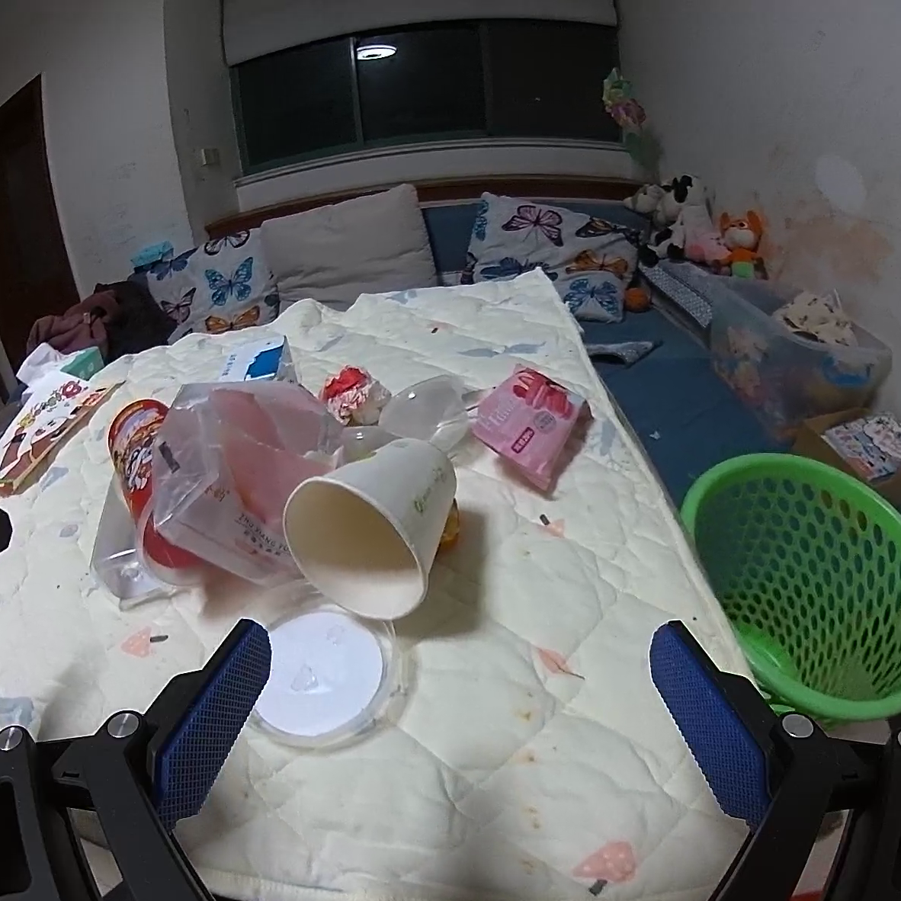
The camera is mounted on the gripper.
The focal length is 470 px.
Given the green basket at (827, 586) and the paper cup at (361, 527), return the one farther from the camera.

The farther one is the green basket.

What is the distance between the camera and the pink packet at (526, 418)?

Its depth is about 31.8cm.

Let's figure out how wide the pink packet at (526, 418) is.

Somewhere near 6.4cm.

